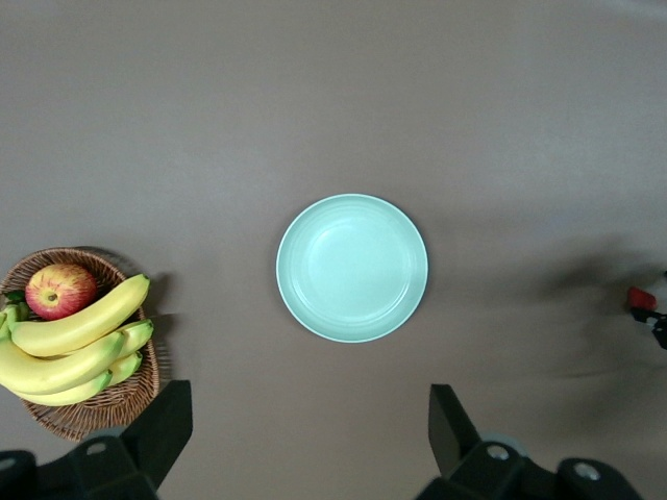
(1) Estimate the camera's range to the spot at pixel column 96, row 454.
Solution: about 10.1cm
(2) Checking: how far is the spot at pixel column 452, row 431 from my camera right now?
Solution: about 11.8cm
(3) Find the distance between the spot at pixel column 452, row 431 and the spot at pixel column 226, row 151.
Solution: about 49.5cm
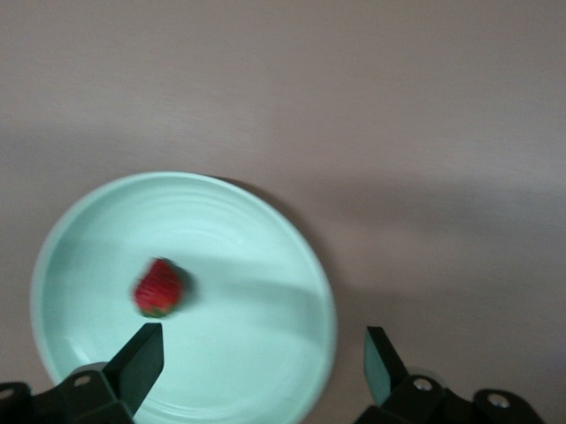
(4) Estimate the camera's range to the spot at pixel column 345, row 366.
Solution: about 24.2cm
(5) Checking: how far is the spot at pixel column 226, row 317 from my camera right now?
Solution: about 23.9cm
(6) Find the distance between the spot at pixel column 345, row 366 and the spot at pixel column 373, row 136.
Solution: about 16.0cm
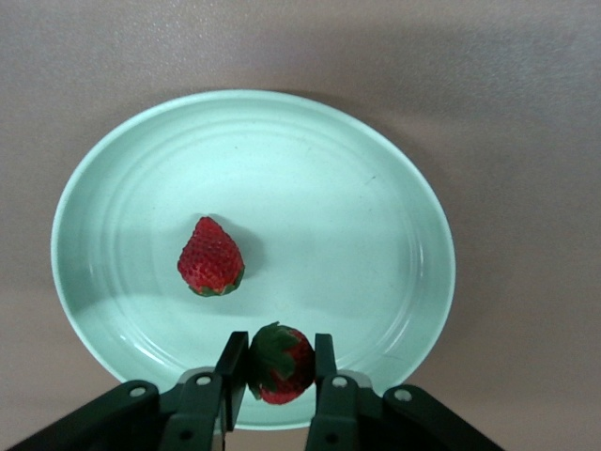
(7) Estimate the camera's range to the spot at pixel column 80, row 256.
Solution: about 18.2cm
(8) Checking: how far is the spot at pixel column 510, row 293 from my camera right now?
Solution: about 21.4cm
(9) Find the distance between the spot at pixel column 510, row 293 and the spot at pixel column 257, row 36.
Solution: about 19.5cm
